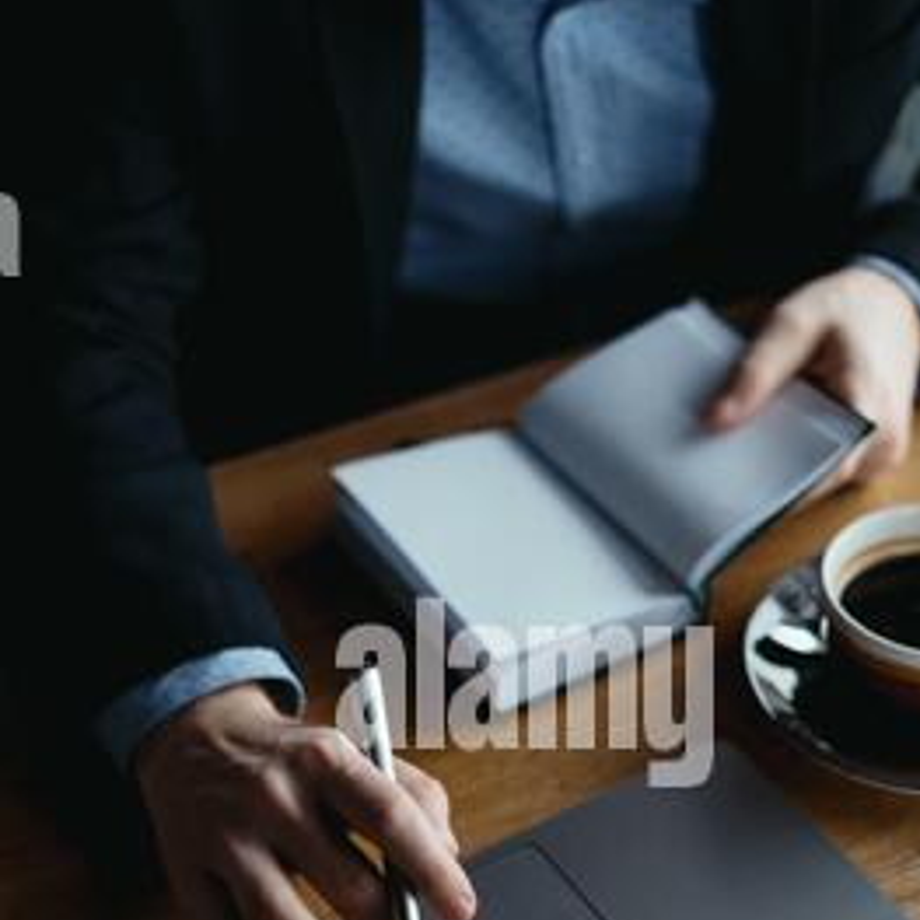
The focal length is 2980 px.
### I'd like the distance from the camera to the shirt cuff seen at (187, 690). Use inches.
46.4 inches

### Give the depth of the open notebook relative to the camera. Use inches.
50.3 inches

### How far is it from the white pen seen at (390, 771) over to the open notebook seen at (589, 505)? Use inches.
8.8 inches

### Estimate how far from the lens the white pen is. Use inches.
43.4 inches

